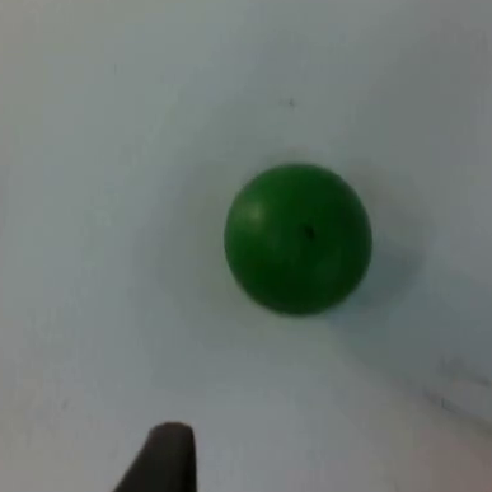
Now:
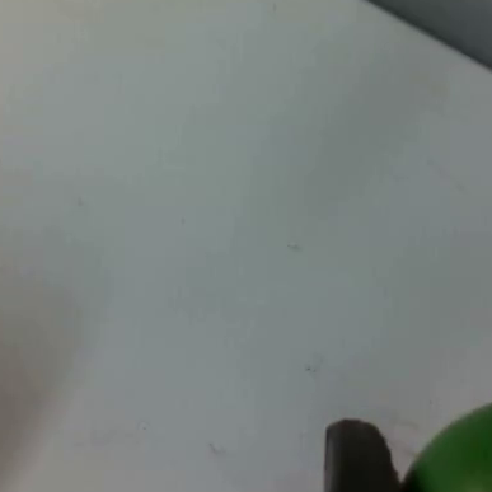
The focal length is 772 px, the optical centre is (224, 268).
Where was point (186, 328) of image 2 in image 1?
[111, 254]
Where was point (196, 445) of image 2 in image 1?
[134, 432]
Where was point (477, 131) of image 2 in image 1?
out of view
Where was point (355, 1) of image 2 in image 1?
out of view
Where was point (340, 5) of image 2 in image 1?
out of view
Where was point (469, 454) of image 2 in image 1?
on the gripper
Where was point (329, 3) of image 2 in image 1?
out of view
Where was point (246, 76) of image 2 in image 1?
out of view
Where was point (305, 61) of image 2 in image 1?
out of view
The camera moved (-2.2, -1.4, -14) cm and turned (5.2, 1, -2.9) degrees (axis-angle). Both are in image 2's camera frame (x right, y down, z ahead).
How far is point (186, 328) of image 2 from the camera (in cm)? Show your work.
Same point in image 1: (111, 254)
Lens distortion: small
Without the rotation = (111, 254) rotated by (-5.2, -1, 2.9) degrees = (96, 318)
Shift in x = 96 - 186 = -90 px
Pixels from centre = 96 - 224 = -128 px
Depth = (focal length * move right - pixels from centre * move ahead) / shift = (772 * (-2.2) - (-128) * (-14)) / (-90) = (-1698.4 - 1792) / (-90) = -3490.4 / (-90) = 38.8 cm
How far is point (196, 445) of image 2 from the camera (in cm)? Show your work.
Same point in image 1: (134, 432)
Lens distortion: small
Without the rotation = (134, 432) rotated by (-5.2, -1, 2.9) degrees = (108, 502)
Shift in x = 108 - 196 = -88 px
Pixels from centre = 108 - 224 = -116 px
Depth = (focal length * move right - pixels from centre * move ahead) / shift = (772 * (-2.2) - (-116) * (-14)) / (-88) = (-1698.4 - 1624) / (-88) = -3322.4 / (-88) = 37.8 cm
